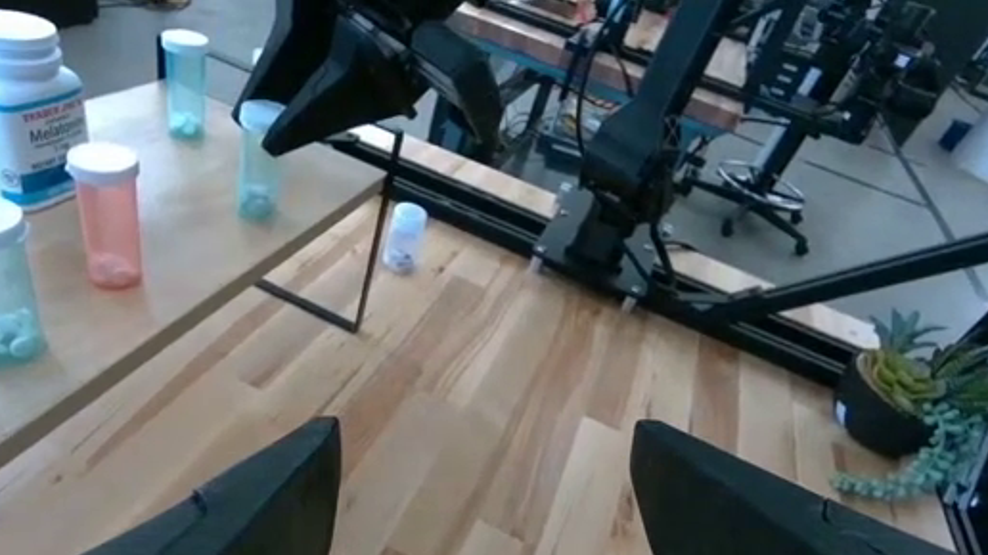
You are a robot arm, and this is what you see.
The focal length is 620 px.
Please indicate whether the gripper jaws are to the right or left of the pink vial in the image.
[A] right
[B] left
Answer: A
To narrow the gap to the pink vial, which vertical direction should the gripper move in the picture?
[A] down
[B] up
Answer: B
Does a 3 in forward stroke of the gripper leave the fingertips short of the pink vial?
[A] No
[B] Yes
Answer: B
